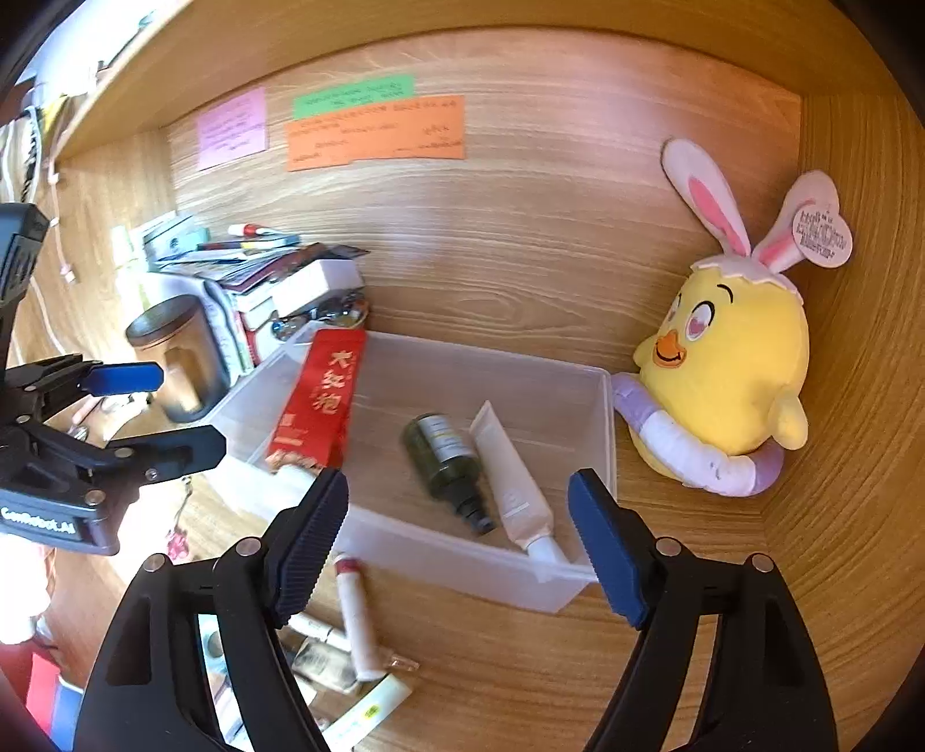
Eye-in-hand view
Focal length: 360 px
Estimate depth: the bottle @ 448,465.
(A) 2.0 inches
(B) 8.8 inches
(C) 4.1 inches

B

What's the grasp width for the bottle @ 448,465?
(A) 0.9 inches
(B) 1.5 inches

B

